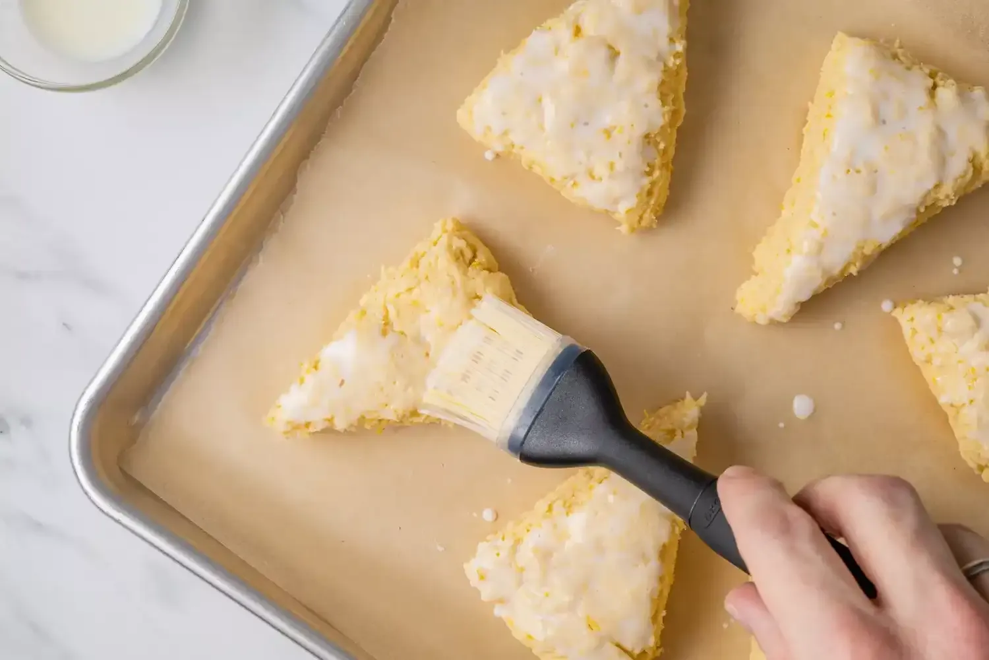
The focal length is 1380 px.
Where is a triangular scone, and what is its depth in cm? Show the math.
Location: (393, 338)
Opposite edges: (302, 433), (484, 245)
Apparent size = sqrt((484 - 302)^2 + (433 - 245)^2) = 262 px
True size ≈ 8.8 cm
Distance from the camera = focal length * true size / apparent size = 1380 * 8.8 / 262 = 46.4 cm
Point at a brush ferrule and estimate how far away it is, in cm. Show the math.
Location: (537, 396)
Opposite edges: (502, 448), (573, 340)
Apparent size = sqrt((573 - 502)^2 + (448 - 340)^2) = 129 px
True size ≈ 3.9 cm
Distance from the camera = focal length * true size / apparent size = 1380 * 3.9 / 129 = 41.7 cm
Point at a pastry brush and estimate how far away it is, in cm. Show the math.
Location: (567, 418)
Opposite edges: (452, 342), (871, 596)
Apparent size = sqrt((871 - 452)^2 + (596 - 342)^2) = 490 px
True size ≈ 14.9 cm
Distance from the camera = focal length * true size / apparent size = 1380 * 14.9 / 490 = 42.0 cm
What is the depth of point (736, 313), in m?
0.477
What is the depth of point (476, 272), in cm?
46.3
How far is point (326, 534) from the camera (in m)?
0.473
